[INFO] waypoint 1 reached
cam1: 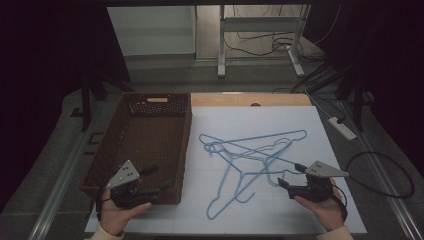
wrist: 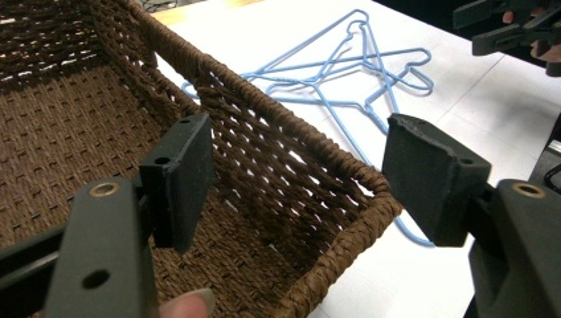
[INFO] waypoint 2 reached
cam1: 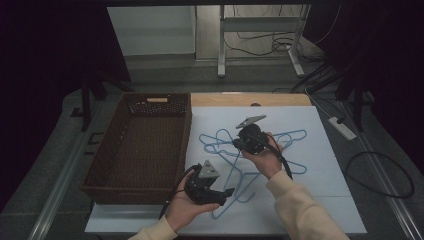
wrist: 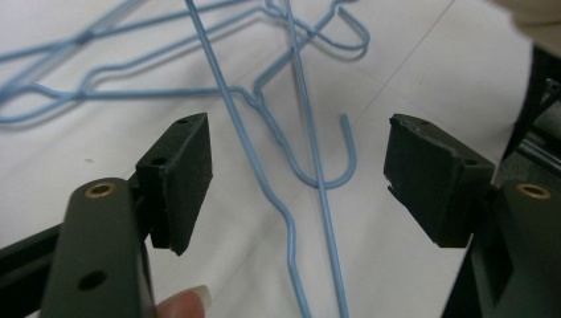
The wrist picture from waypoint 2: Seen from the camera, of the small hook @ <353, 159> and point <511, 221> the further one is the small hook @ <353, 159>.
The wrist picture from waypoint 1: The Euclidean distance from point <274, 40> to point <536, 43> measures 33 cm.
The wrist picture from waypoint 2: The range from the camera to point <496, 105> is 25 cm.
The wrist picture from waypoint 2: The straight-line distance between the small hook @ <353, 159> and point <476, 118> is 12 cm.
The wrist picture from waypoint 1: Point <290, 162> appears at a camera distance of 16 cm.
